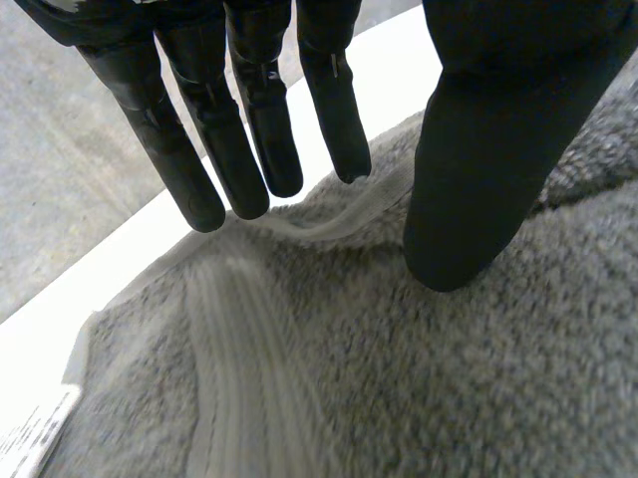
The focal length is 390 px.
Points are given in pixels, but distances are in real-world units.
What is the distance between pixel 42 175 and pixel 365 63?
1.781 feet

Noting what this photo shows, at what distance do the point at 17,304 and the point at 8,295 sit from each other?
0.048ft

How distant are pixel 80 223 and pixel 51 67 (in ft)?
0.666

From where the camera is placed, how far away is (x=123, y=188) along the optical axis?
56.2 centimetres

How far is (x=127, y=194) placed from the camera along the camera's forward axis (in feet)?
1.853

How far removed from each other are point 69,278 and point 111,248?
6.0 centimetres

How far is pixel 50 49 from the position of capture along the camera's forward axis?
497mm

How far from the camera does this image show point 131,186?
0.569 m

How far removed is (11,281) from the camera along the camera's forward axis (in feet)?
1.554

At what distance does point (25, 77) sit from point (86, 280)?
0.874 feet

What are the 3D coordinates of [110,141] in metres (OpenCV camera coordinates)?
(-0.296, -0.142, 0.548)

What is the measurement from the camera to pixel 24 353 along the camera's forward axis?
1.265 ft

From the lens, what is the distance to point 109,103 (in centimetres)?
54.6

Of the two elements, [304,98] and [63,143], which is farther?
[304,98]

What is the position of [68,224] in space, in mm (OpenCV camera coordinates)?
(-333, -24, 514)

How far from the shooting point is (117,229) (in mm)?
551

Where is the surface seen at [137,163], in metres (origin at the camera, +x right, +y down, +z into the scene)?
(-0.270, -0.116, 0.574)

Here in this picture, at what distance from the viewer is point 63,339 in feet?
1.231

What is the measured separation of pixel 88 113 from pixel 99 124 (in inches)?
0.76
